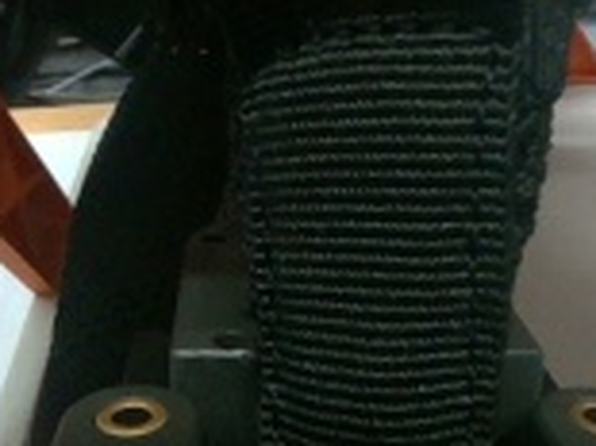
Can you tell how far the point at (547, 267) is from the camera? No need to be exact.
23 centimetres
From this vantage point, how far off is the point at (344, 328)? No need to be exact.
8 centimetres
Could you check if the point at (336, 332) is closer to the camera than 10 centimetres? (Y/N)
Y
Is the point at (74, 44) nearer than 79 centimetres to the camera or not? (Y/N)
N
When you look at this picture and think about how far things are from the camera, which would you say is nearer, the point at (51, 297) or the point at (359, 63)?
the point at (359, 63)
